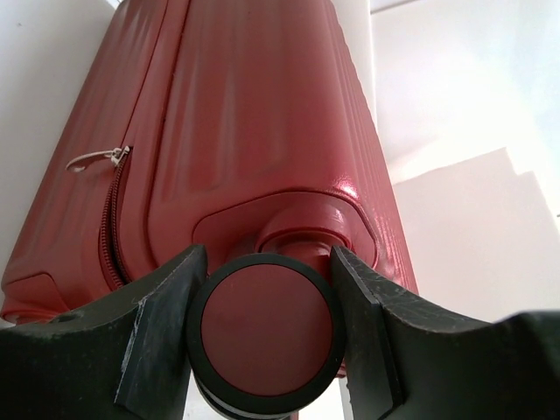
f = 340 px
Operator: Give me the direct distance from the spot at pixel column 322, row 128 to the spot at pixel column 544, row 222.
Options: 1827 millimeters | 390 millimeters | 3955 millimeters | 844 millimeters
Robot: 844 millimeters
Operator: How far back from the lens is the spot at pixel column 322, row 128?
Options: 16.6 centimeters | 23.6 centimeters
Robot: 16.6 centimeters
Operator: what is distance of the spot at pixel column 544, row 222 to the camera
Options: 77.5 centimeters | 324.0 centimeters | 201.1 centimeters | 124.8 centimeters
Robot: 77.5 centimeters
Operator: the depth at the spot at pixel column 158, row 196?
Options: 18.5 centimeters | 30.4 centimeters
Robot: 18.5 centimeters
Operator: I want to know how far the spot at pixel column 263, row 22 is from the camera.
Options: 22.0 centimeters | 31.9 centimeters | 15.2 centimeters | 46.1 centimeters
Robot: 22.0 centimeters
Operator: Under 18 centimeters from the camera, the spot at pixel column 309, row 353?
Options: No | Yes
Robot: Yes
